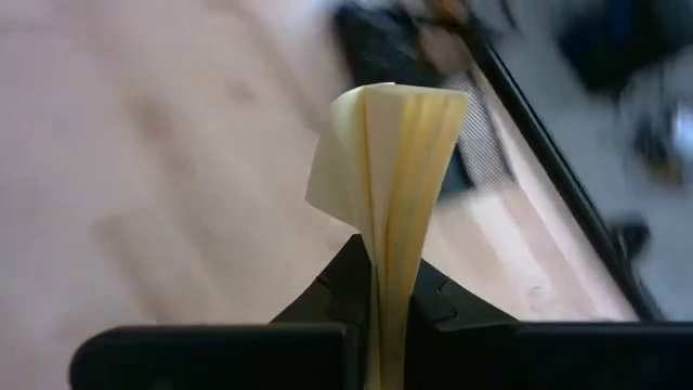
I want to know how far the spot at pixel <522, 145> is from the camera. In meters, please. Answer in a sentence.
The depth is 0.411 m.
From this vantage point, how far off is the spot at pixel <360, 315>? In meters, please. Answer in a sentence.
It's about 0.061 m away.
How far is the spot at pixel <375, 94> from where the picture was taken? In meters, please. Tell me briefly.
Roughly 0.086 m from the viewpoint.
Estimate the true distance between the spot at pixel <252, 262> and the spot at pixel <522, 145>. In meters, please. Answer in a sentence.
I get 0.338 m.
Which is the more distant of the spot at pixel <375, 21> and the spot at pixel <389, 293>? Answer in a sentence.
It's the spot at pixel <375, 21>.
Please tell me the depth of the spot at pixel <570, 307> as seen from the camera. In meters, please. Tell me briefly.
About 0.369 m from the camera.
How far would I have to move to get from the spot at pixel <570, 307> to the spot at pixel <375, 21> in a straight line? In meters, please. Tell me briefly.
0.358 m
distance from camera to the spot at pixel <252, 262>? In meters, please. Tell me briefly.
About 0.234 m.
